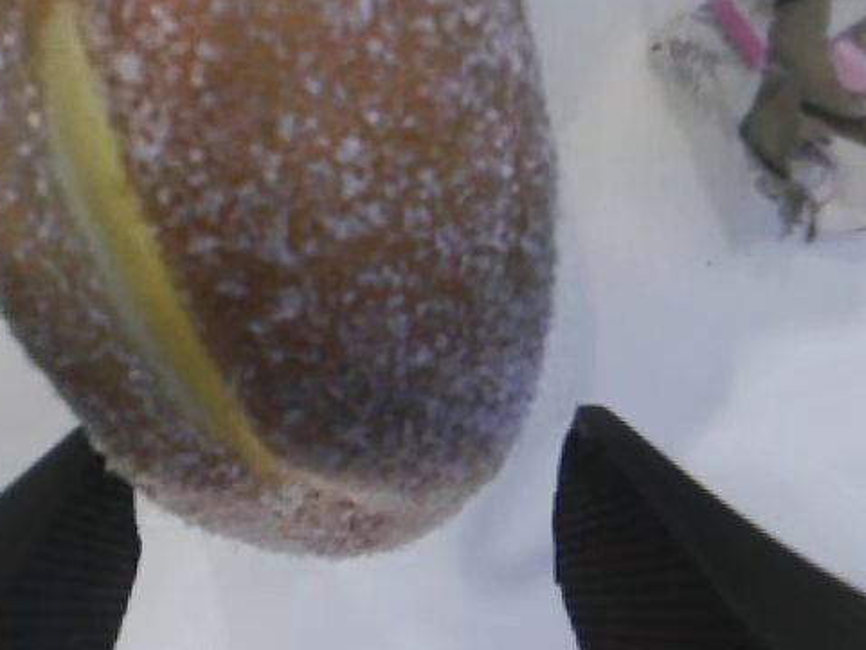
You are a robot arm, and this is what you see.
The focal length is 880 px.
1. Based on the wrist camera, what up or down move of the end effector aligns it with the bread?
up: 5.2 centimeters
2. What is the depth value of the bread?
7.6 centimeters
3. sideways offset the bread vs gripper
left: 0.8 centimeters
